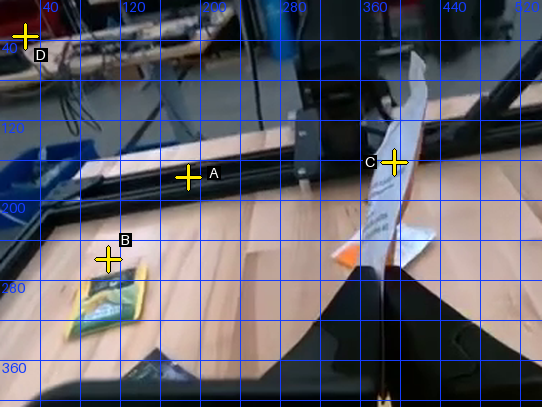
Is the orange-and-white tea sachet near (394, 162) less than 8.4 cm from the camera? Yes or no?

No.

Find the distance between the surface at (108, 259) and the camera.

51.1 cm.

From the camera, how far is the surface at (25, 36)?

393.6 cm.

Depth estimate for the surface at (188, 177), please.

61.1 cm.

